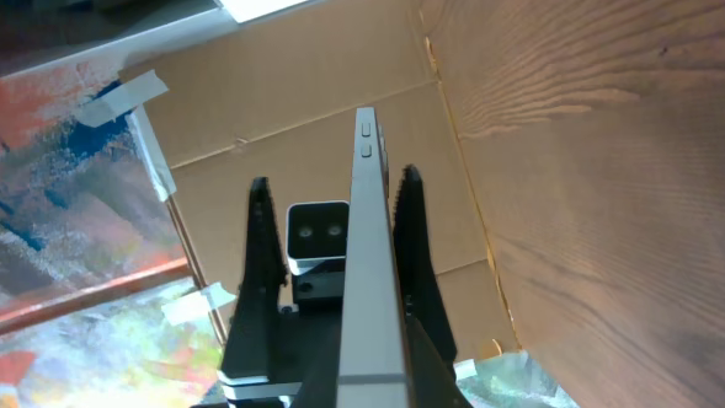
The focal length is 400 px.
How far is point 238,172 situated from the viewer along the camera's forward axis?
78.7 centimetres

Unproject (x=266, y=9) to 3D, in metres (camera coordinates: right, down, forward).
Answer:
(-0.182, -0.369, 0.752)

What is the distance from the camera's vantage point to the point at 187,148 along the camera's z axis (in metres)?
0.78

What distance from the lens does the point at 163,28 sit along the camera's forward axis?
0.75 m

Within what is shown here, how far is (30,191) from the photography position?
0.78 meters

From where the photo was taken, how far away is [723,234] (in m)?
0.26

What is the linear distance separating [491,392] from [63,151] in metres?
1.03

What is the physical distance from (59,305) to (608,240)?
98.2 cm

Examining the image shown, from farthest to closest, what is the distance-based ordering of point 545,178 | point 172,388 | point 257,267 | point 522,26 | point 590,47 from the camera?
point 172,388, point 545,178, point 522,26, point 590,47, point 257,267

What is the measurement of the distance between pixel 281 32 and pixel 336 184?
0.31m

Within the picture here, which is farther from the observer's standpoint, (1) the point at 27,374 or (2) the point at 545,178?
(1) the point at 27,374

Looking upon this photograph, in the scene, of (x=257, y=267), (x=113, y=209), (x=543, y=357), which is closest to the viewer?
(x=257, y=267)

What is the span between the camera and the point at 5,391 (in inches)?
32.64

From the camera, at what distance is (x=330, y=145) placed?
0.79 metres

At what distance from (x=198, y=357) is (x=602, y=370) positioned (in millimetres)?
746

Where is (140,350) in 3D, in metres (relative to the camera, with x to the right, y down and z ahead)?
(-0.469, 0.312, 0.837)

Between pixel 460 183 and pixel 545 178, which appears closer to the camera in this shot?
pixel 545 178

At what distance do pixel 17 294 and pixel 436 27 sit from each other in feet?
3.21

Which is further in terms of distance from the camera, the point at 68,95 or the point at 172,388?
the point at 172,388

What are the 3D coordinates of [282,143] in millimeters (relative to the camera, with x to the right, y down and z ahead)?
(-157, -119, 784)

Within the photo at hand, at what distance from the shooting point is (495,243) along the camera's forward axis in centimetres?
79.3

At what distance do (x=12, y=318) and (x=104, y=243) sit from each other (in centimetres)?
25.0

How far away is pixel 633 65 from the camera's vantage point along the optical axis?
292 millimetres
